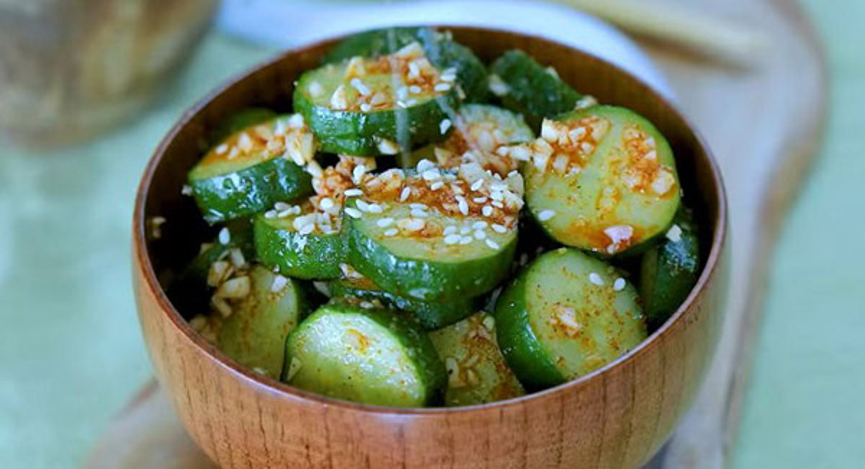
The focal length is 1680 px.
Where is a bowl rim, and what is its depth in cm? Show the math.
Position in the image: (410, 410)
Edge pixels: (133, 254), (721, 250)
Span in the image = sqrt((721 - 133)^2 + (254 - 250)^2) = 588 px
Physical span ≈ 11.6 cm
Distance from the camera = focal length * physical span / span in the image = 1680 * 11.6 / 588 = 33.1 cm
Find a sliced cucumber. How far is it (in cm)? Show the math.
Position in the image: (430, 238)
Edge pixels: (348, 225), (515, 250)
Span in the image = sqrt((515 - 348)^2 + (250 - 225)^2) = 169 px
Physical span ≈ 3.3 cm
Distance from the camera = focal length * physical span / span in the image = 1680 * 3.3 / 169 = 32.8 cm
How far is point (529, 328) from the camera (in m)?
0.323
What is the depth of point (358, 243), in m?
0.327
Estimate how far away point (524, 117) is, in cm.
37.6
